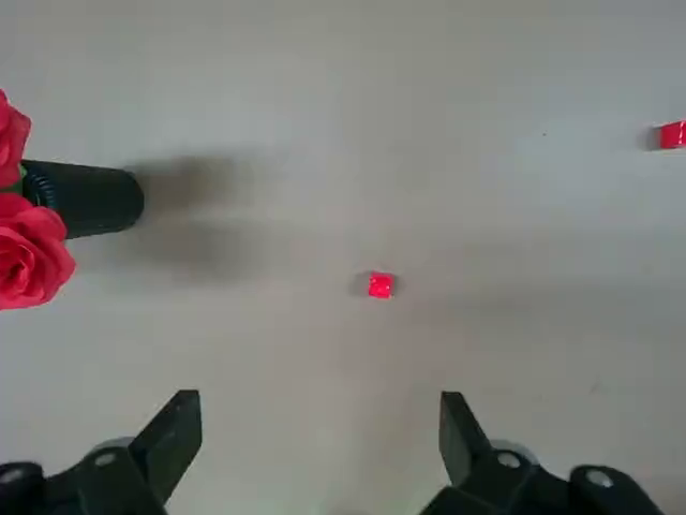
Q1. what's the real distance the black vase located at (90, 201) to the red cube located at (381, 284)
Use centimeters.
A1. Around 39.1 cm, point to point.

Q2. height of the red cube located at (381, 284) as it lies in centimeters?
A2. It's 4.2 cm tall.

